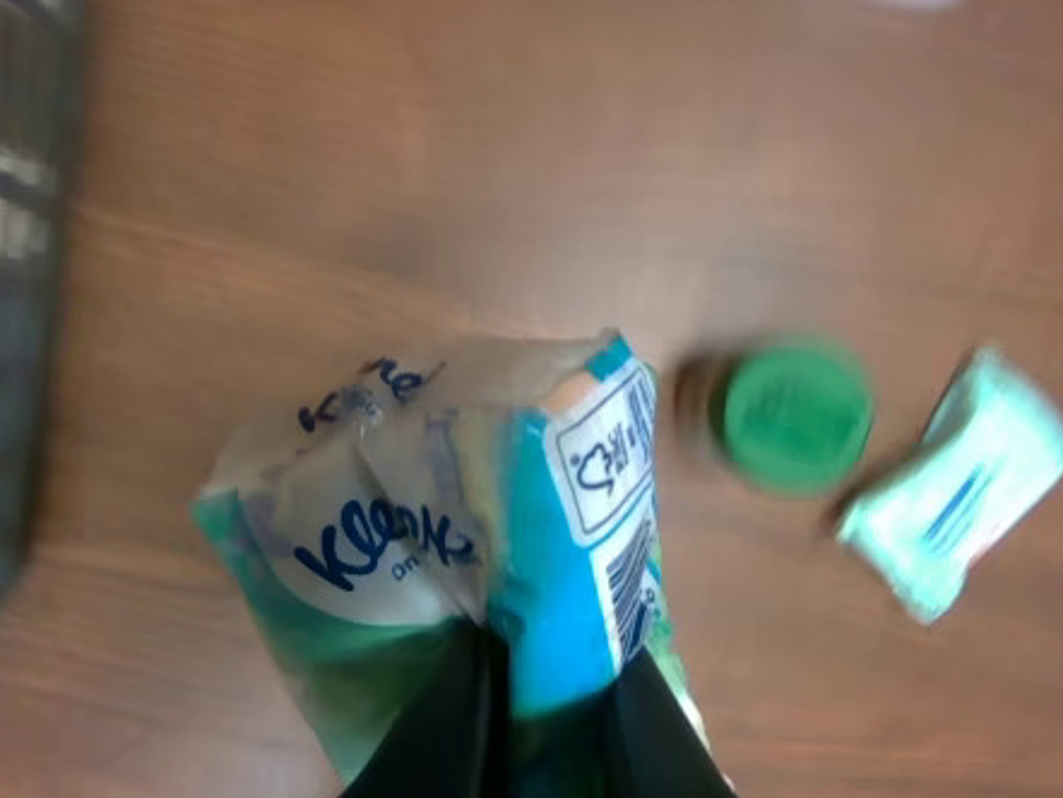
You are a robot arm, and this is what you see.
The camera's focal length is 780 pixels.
Seen from the camera, the green round lid seen at [794, 397] lies at a depth of 13.1 inches.
The green round lid seen at [794, 397] is approximately 2.7 inches in width.
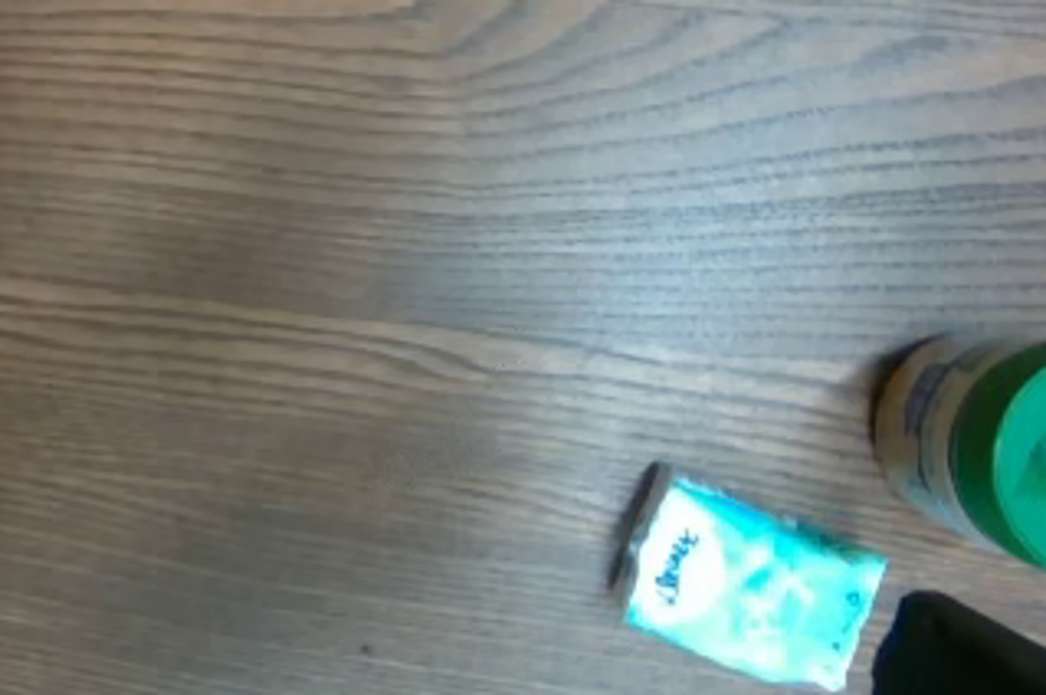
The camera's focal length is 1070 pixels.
Seen from the camera, the teal packet seen at [742, 585] lies at a depth of 13.5 inches.
The teal packet seen at [742, 585] is approximately 2.0 inches in width.
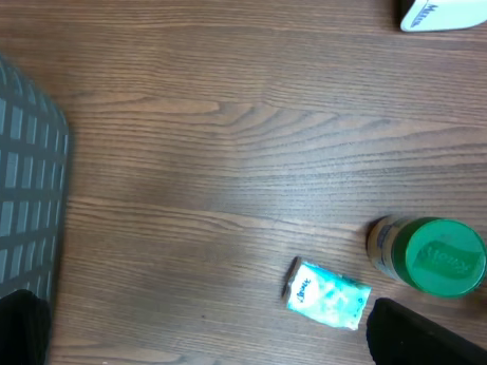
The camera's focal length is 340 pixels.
Seen from the camera, the teal packet seen at [326, 296] lies at a depth of 13.5 inches.
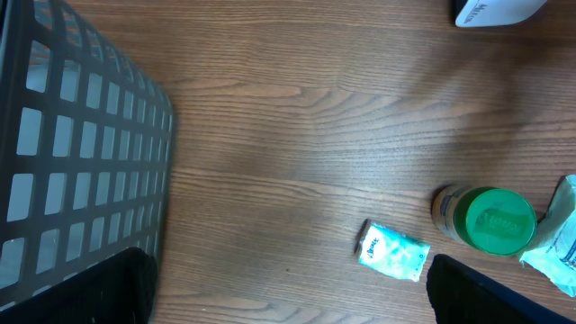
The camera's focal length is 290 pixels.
Seen from the camera, the teal packet seen at [392, 253] lies at a depth of 13.5 inches.
